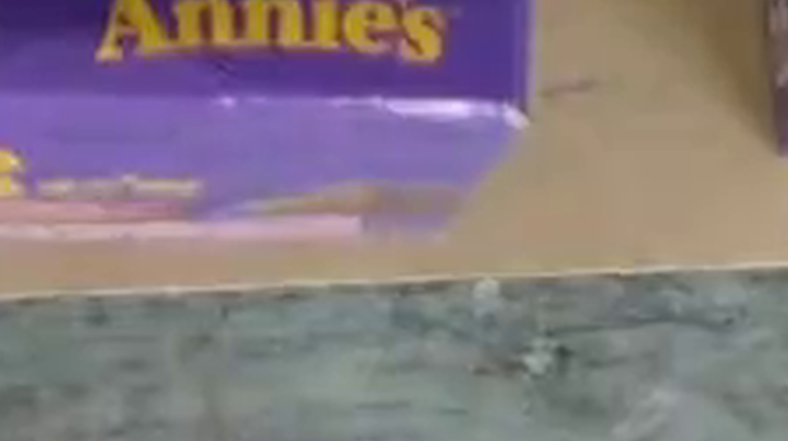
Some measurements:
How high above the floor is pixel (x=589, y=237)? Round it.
7 centimetres.
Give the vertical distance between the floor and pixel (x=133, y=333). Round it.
0 centimetres.
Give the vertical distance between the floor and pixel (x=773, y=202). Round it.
7 centimetres.
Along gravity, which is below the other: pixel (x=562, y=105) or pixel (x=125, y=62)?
Pixel (x=562, y=105).
